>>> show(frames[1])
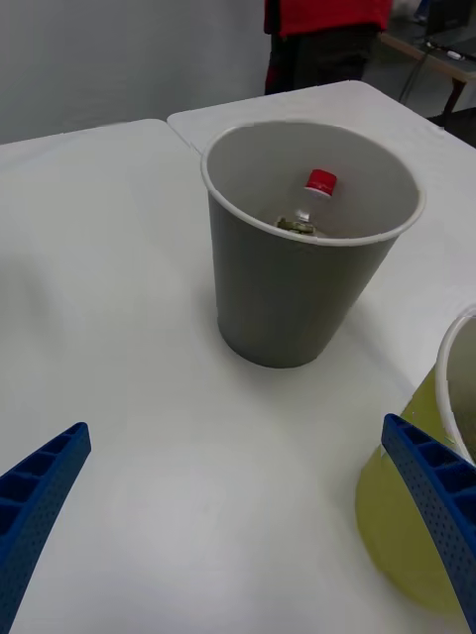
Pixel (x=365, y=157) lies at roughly sixteen inches from the camera.
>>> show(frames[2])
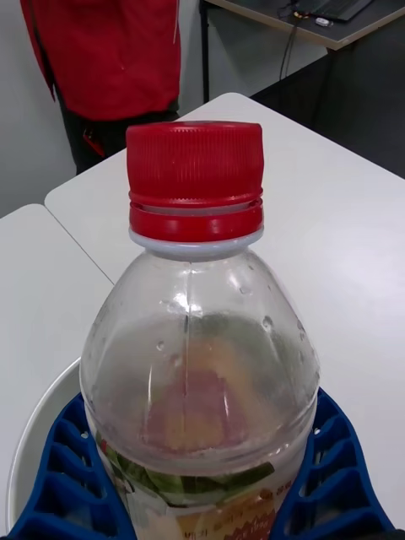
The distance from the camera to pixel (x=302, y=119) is eighty-seven inches.
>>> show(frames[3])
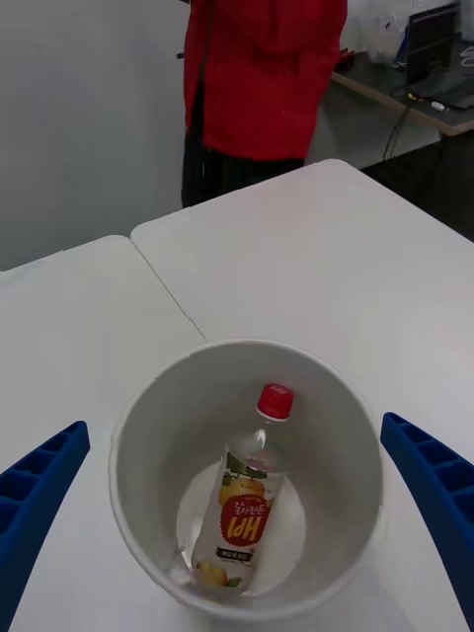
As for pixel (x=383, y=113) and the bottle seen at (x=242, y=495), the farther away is pixel (x=383, y=113).
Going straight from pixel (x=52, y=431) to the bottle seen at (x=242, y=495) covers thirteen inches.
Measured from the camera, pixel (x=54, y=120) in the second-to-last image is sixty inches away.
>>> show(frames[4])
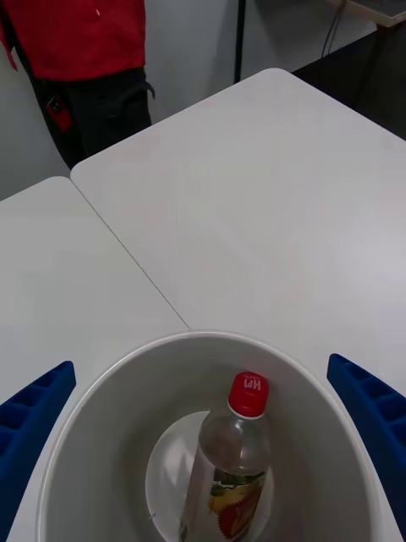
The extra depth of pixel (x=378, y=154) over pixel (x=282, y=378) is sixteen inches.
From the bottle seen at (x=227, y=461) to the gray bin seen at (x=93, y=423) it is four inches.
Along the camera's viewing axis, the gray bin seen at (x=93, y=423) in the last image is ten inches out.
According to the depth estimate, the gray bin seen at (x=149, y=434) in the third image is fourteen inches from the camera.
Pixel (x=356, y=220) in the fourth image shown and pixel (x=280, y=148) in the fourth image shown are nine inches apart.
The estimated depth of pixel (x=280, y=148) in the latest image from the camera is twenty-seven inches.
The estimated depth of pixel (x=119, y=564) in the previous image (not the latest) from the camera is seventeen inches.
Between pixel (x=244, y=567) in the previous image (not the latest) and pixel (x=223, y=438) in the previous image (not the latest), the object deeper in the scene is pixel (x=223, y=438) in the previous image (not the latest).
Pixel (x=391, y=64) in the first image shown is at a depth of eighty-nine inches.
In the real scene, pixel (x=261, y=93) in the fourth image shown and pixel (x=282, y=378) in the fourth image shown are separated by twenty-nine inches, point to point.
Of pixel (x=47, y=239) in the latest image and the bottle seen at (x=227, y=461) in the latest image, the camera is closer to the bottle seen at (x=227, y=461) in the latest image.
